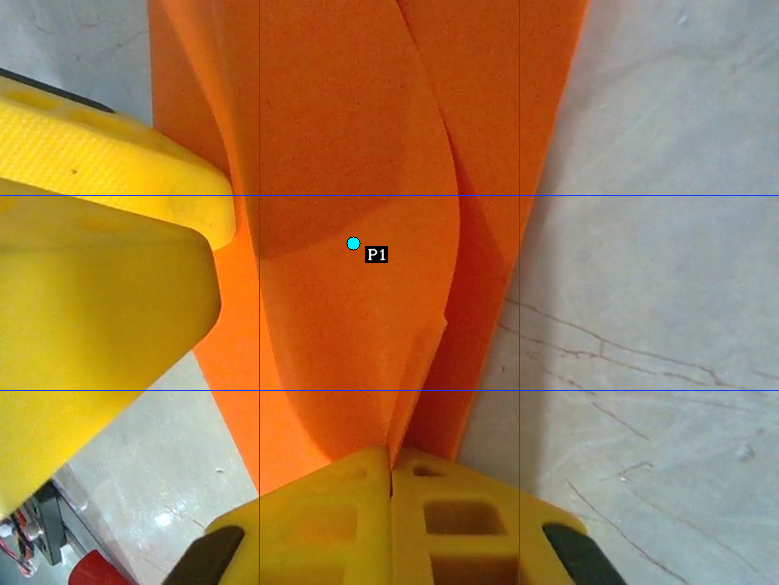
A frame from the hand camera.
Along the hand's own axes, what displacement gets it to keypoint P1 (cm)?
0.7 centimetres left, 4.4 centimetres up and 0.9 centimetres forward in the hand's frame.

